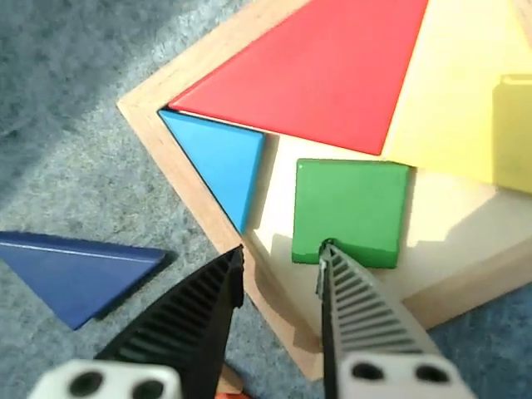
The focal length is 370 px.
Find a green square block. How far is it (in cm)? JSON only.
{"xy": [353, 209], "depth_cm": 12.0}
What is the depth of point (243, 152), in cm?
11.9
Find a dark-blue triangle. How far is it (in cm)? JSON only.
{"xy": [76, 269], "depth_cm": 13.6}
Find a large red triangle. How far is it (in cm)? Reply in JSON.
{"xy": [332, 67], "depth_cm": 11.0}
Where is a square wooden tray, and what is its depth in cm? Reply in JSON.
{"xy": [170, 166], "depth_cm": 12.3}
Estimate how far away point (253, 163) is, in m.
0.119
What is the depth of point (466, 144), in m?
0.113
